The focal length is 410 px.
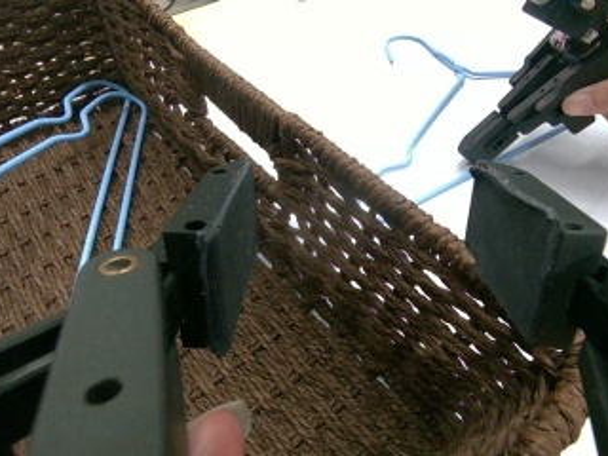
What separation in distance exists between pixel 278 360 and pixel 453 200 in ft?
0.572

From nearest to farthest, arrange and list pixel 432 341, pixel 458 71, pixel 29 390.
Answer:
pixel 29 390
pixel 432 341
pixel 458 71

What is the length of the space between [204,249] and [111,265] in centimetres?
1.7

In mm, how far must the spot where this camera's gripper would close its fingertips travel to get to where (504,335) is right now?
71

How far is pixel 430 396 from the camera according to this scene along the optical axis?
0.621 ft

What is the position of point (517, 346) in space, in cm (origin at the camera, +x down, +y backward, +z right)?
(3.9, -12.9, 7.0)

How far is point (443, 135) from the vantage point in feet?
1.142

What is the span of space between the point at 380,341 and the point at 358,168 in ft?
0.290

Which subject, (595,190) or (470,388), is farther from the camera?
(595,190)

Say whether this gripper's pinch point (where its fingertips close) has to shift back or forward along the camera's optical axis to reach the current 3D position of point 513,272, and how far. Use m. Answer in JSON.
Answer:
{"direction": "back", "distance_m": 0.019}

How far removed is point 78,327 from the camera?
6.5 cm

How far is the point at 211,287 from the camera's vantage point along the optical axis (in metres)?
0.084

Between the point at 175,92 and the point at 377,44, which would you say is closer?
the point at 175,92

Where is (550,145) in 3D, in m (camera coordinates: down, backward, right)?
(-0.072, -0.341, 0.214)

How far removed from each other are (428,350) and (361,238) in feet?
0.178

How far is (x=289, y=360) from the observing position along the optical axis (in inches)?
8.84

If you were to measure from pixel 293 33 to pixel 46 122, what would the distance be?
0.265 meters

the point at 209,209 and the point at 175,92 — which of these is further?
the point at 175,92

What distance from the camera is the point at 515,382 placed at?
5.26 inches

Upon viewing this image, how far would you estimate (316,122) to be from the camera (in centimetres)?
35.6

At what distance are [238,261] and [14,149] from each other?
30.8 centimetres

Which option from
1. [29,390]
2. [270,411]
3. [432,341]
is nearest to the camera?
[29,390]

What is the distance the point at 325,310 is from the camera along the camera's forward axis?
0.238m

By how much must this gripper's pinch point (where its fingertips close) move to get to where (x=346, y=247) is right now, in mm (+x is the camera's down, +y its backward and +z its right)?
(14, -78, 6)

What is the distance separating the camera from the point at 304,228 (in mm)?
208

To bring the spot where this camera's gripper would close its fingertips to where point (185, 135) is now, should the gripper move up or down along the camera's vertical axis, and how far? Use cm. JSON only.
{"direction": "up", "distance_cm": 5.5}

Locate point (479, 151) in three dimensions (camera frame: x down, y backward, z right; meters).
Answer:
(-0.060, -0.310, 0.136)
